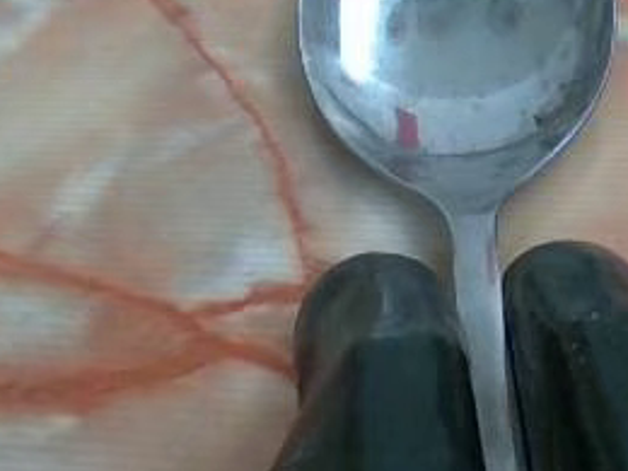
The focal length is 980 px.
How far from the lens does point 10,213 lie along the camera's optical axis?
132 mm

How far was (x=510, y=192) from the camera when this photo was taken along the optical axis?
12.0cm

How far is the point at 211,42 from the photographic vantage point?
147 millimetres

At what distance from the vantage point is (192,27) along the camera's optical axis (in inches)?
5.92

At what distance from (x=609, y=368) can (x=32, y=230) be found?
78mm

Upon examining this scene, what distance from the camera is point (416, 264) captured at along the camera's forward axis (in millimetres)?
109

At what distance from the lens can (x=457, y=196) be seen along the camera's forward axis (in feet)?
0.395

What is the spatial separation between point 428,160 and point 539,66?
1.9cm

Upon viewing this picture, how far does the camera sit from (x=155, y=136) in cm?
13.6

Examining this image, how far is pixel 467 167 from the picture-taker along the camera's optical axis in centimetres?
12.3

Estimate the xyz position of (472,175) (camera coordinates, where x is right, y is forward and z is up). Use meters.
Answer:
(0.020, 0.122, 0.007)

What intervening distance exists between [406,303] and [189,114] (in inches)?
2.05

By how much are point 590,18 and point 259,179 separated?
0.048 metres

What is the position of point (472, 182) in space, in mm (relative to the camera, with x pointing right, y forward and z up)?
(20, 121, 6)

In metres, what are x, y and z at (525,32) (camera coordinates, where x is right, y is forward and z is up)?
(0.027, 0.127, 0.026)

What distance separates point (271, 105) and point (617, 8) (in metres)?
0.049

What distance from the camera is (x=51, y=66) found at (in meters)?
0.151
